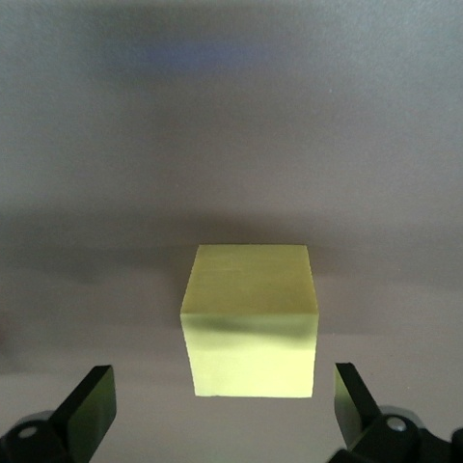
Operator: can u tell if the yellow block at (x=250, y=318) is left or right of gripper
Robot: Right
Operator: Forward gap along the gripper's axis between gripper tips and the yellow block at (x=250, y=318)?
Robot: Roughly 0.7 centimeters
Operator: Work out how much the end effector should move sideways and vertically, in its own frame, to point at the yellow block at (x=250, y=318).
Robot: 1.1 centimeters to the right, 2.0 centimeters up
